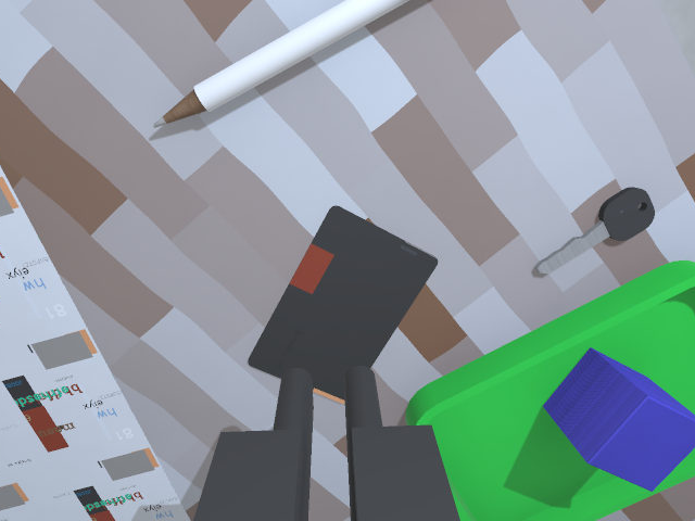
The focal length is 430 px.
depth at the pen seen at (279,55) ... 0.148 metres
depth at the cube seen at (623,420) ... 0.178 metres
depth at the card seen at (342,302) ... 0.192 metres
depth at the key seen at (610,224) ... 0.188 metres
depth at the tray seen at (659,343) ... 0.212 metres
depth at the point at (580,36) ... 0.164 metres
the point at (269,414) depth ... 0.210 metres
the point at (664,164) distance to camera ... 0.184 metres
